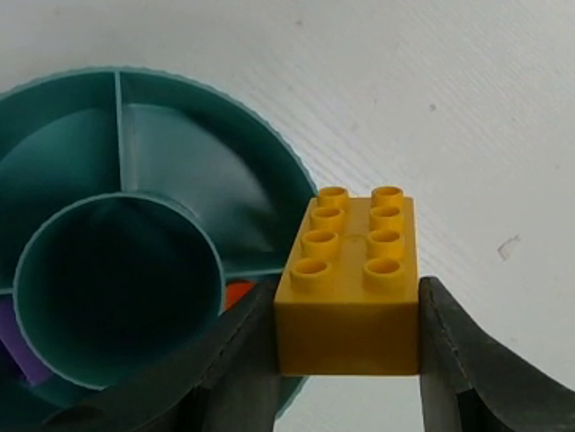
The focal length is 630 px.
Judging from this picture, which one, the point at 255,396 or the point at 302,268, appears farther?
the point at 302,268

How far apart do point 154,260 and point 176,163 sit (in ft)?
0.15

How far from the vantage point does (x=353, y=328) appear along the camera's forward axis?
134mm

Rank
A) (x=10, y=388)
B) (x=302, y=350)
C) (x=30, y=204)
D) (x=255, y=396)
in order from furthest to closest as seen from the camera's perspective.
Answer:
1. (x=30, y=204)
2. (x=10, y=388)
3. (x=302, y=350)
4. (x=255, y=396)

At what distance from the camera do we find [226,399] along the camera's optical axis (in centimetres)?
9.2

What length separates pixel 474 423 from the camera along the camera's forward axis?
0.07 m

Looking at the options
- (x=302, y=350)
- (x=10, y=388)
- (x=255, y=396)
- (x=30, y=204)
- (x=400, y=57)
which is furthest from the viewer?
(x=400, y=57)

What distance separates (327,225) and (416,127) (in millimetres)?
196

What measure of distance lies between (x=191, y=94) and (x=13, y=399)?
136 mm

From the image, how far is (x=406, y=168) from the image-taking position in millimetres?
343

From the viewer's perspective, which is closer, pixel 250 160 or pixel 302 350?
pixel 302 350

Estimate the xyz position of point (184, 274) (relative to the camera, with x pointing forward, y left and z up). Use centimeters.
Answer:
(29.2, 4.6, -2.6)

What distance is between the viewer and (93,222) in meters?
0.28

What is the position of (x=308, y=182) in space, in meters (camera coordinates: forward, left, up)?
(0.231, -0.008, 0.012)

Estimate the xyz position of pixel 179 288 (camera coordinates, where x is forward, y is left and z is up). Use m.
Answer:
(0.292, 0.048, -0.033)

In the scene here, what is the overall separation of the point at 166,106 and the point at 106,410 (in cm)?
22.3

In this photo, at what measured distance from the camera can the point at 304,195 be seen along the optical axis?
0.25 metres

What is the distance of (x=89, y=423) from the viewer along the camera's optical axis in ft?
0.24

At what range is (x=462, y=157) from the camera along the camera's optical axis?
1.145 feet

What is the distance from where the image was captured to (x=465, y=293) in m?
0.35

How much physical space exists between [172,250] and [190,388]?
0.21m

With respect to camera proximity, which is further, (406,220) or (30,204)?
(30,204)

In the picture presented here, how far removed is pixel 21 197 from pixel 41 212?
0.42 inches
